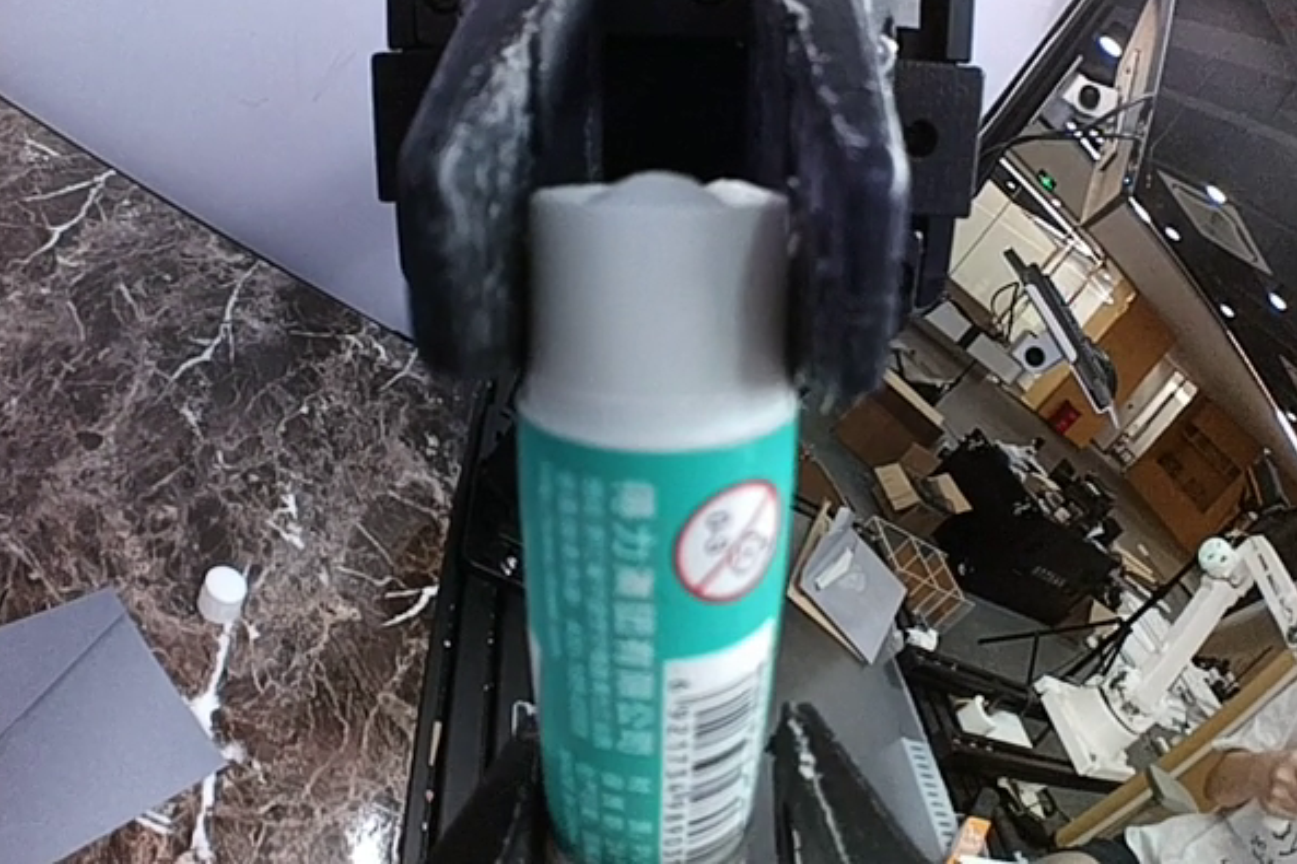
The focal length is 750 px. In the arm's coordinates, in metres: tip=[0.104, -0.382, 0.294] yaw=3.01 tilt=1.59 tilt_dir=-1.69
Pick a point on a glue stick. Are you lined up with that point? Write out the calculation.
Glue stick: at (655, 403)
Going straight down, the gripper lands: below the image
Gap right in the image ≈ -0.038 m
Gap up in the image ≈ -0.021 m (measured in the arm's xy plane; from this camera angle, the point appears above the landing spot)
Image right, in the arm's axes = (cos(yaw), sin(yaw)) = (cos(3.01), sin(3.01)) = (-0.991, 0.131)
Image up, in the arm's axes = (-sin(yaw), cos(yaw)) = (-0.131, -0.991)
Move = gap right * image right + gap up * image up = -0.038 * (-0.991, 0.131) + (-0.021) * (-0.131, -0.991) = (0.040, 0.016) m
Target = tip + move = (0.104, -0.382) + (0.040, 0.016) = (0.144, -0.366) m
Distance to move = sqrt(0.040^2 + 0.016^2) = 0.043 m
Lined up (within 0.02 m)? 0.043 >= 0.02, so no
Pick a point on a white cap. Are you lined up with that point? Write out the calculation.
White cap: at (226, 589)
Going straight down, the gripper lands: below the image
Gap right in the image ≈ -0.095 m
Gap up in the image ≈ 0.189 m
Image right, in the arm's axes = (cos(yaw), sin(yaw)) = (cos(3.01), sin(3.01)) = (-0.991, 0.131)
Image up, in the arm's axes = (-sin(yaw), cos(yaw)) = (-0.131, -0.991)
Move = gap right * image right + gap up * image up = -0.095 * (-0.991, 0.131) + 0.189 * (-0.131, -0.991) = (0.069, -0.200) m
Target = tip + move = (0.104, -0.382) + (0.069, -0.200) = (0.173, -0.582) m
Distance to move = sqrt(0.069^2 + (-0.200)^2) = 0.212 m
Lined up (within 0.02 m)? 0.212 >= 0.02, so no
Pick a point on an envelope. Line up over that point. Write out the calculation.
Envelope: at (86, 738)
Going straight down, the gripper lands: below the image
Gap right in the image ≈ -0.116 m
Gap up in the image ≈ 0.081 m
Image right, in the arm's axes = (cos(yaw), sin(yaw)) = (cos(3.01), sin(3.01)) = (-0.991, 0.131)
Image up, in the arm's axes = (-sin(yaw), cos(yaw)) = (-0.131, -0.991)
Move = gap right * image right + gap up * image up = -0.116 * (-0.991, 0.131) + 0.081 * (-0.131, -0.991) = (0.104, -0.095) m
Target = tip + move = (0.104, -0.382) + (0.104, -0.095) = (0.208, -0.477) m
Distance to move = sqrt(0.104^2 + (-0.095)^2) = 0.141 m
Lined up before moving (within 0.02 m)? 0.141 >= 0.02, so no
